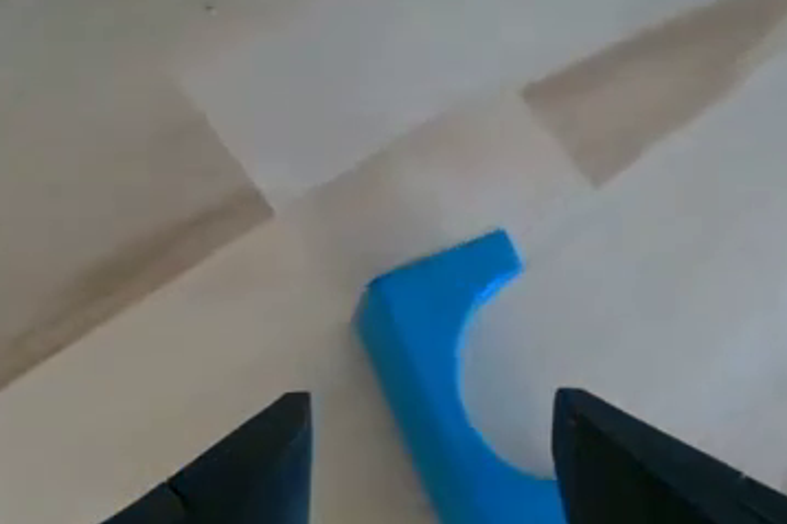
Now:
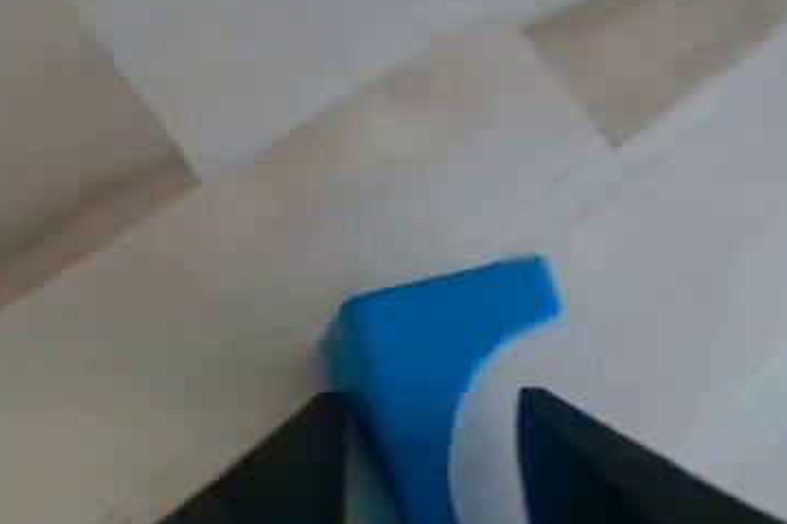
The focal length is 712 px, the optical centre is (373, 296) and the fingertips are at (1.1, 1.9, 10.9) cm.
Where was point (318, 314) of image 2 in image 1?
[352, 293]
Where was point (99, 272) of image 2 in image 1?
[197, 279]
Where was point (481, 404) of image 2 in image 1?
[476, 343]
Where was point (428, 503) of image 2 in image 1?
[447, 411]
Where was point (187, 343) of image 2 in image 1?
[260, 324]
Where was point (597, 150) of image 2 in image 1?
[580, 186]
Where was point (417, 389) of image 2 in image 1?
[426, 335]
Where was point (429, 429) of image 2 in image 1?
[439, 363]
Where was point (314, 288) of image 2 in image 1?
[353, 280]
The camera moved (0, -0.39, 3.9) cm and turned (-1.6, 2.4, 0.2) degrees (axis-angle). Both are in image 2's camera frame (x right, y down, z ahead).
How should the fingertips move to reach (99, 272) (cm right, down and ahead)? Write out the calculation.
Match in image 1: (197, 279)
Lens distortion: small
Corrected for the turn = (197, 279) rotated by (1.6, -2.4, -0.2) degrees = (165, 259)
Disparity in x = 165 - 99 = 66 px
Pixels from centre = 165 - 373 = -208 px
Depth = (focal length * move right - pixels from centre * move ahead) / disparity = (712 * 0 - (-208) * 3.9) / 66 = (0 - (-811.2)) / 66 = 811.2 / 66 = 12.3 cm
Right of the camera = (x - centre x) * depth / focal length = (99 - 373) * 12.3 / 712 = -4.7 cm
Down from the camera = (y - centre y) * depth / focal length = (272 - 296) * 12.3 / 712 = -0.4 cm
Offset = (right, down, depth) - fingertips = (-4.7, -0.4, 12.3) - (1.1, 1.9, 10.9) = (-5.8, -2.3, 1.4) cm
Between the fingers? no
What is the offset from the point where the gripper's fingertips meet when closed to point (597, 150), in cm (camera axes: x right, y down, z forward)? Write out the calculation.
Match in image 1: (580, 186)
Lens distortion: small
Corrected for the turn = (580, 186) rotated by (1.6, -2.4, -0.2) degrees = (548, 166)
Disparity in x = 548 - 597 = -49 px
Pixels from centre = 548 - 373 = 175 px
Depth = (focal length * move right - pixels from centre * move ahead) / disparity = (712 * 0 - 175 * 3.9) / (-49) = (0 - 682.5) / (-49) = -682.5 / (-49) = 13.9 cm
Right of the camera = (x - centre x) * depth / focal length = (597 - 373) * 13.9 / 712 = 4.4 cm
Down from the camera = (y - centre y) * depth / focal length = (150 - 296) * 13.9 / 712 = -2.9 cm
Offset = (right, down, depth) - fingertips = (4.4, -2.9, 13.9) - (1.1, 1.9, 10.9) = (3.3, -4.8, 3.0) cm
Between the fingers? no
